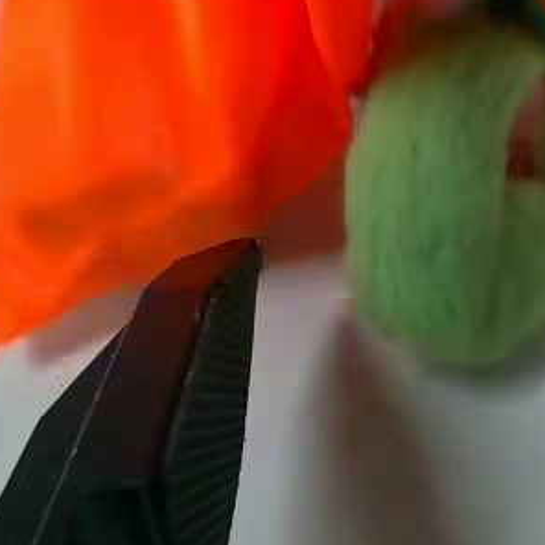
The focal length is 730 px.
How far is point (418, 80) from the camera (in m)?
0.093
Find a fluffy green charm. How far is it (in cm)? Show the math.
Position in the image: (464, 247)
Endpoints: (433, 359), (534, 35)
Size in the image = sqrt((534 - 433)**2 + (359 - 35)**2) = 339 px
Actual size ~ 4.6 cm
Distance = focal length * actual size / size in the image = 730 * 4.6 / 339 = 9.9 cm
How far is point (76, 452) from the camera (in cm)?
6.2
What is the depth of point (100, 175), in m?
0.107
